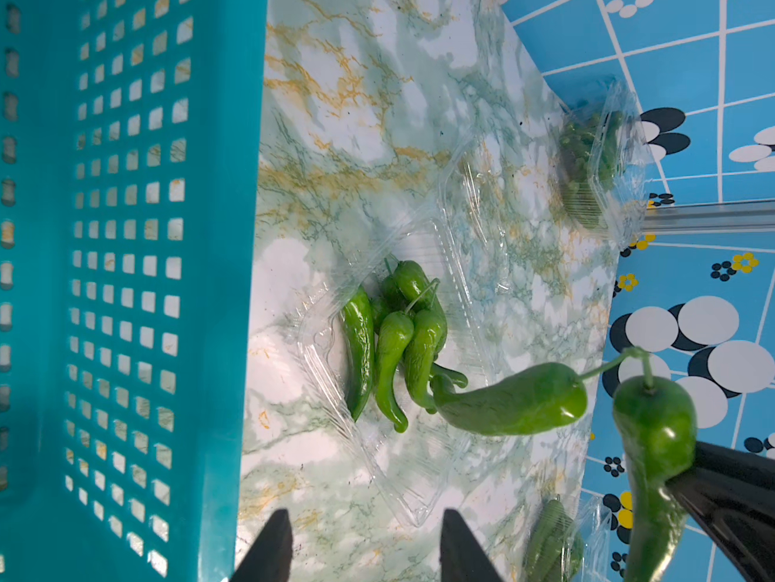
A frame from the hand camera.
Compared with the spot now at the image centre, does the teal perforated basket at <16, 149> slip out of the picture later or earlier when the camera turns right?
a) later b) earlier
Answer:
b) earlier
Is it false that the teal perforated basket at <16, 149> sits left of the photo's centre?
a) yes b) no
Answer:
b) no
